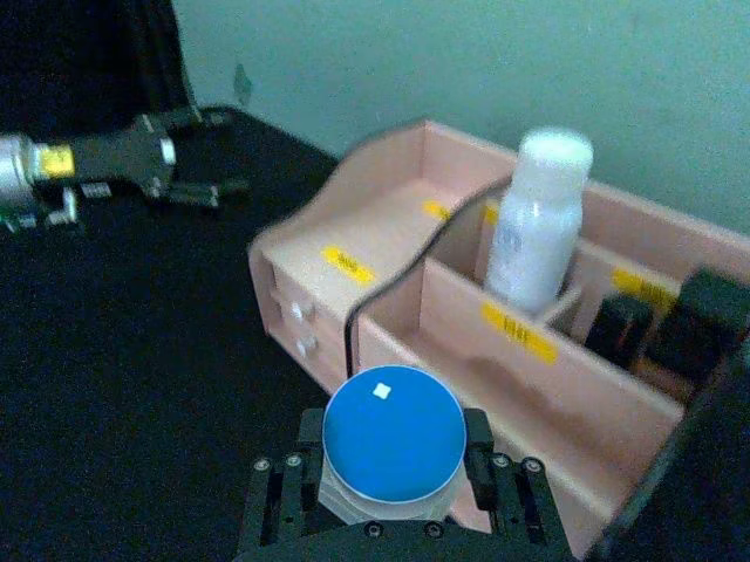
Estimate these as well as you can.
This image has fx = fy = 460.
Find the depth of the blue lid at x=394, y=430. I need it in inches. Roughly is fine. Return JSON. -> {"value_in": 6}
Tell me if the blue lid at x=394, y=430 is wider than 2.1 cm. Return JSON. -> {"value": true}
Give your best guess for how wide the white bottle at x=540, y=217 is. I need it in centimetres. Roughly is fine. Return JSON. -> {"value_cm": 4}
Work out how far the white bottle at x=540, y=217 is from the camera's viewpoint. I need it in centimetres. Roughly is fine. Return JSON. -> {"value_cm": 24}
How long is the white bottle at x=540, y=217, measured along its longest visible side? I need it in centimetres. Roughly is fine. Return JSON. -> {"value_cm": 10}
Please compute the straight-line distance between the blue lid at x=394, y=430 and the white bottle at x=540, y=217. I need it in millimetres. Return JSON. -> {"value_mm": 141}
